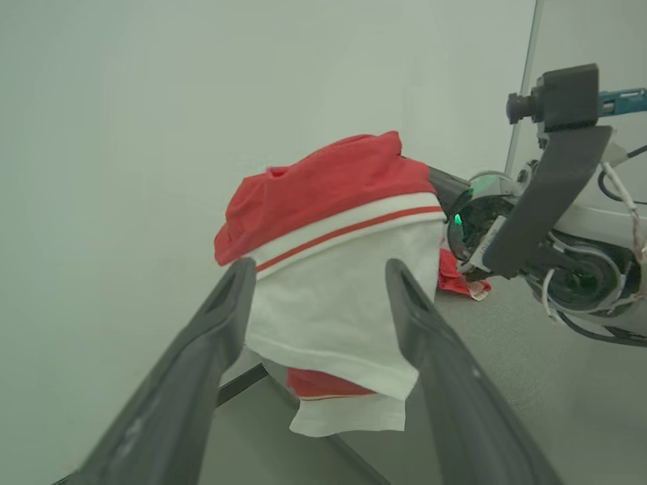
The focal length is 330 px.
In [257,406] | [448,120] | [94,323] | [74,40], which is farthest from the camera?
[448,120]

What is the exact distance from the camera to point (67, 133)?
1.449 ft

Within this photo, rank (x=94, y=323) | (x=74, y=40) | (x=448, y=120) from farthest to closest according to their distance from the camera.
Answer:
(x=448, y=120), (x=94, y=323), (x=74, y=40)

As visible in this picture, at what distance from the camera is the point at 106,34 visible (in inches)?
17.34

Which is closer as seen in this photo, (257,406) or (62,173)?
(62,173)

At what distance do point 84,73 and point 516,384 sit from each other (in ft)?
2.40

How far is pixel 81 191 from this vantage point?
1.546ft

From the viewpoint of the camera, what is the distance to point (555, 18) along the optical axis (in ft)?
2.88

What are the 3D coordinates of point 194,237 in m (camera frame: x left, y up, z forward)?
(0.244, 0.010, 0.616)

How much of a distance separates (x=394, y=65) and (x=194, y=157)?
1.877 ft

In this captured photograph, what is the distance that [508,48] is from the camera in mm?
984

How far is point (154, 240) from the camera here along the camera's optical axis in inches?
22.26

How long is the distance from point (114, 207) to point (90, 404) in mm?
358

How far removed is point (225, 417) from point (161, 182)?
55.9cm

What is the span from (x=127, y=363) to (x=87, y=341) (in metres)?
0.09

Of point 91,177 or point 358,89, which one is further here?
point 358,89

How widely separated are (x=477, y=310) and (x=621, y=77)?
768 millimetres

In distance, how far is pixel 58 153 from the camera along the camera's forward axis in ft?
1.45

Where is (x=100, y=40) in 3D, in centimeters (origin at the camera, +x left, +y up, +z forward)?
(30.6, 27.9, 43.8)

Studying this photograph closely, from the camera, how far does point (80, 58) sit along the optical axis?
42.9 cm

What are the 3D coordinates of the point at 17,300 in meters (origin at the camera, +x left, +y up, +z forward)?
(0.442, -0.084, 0.443)

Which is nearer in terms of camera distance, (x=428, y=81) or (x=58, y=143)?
(x=58, y=143)

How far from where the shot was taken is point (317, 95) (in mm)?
732
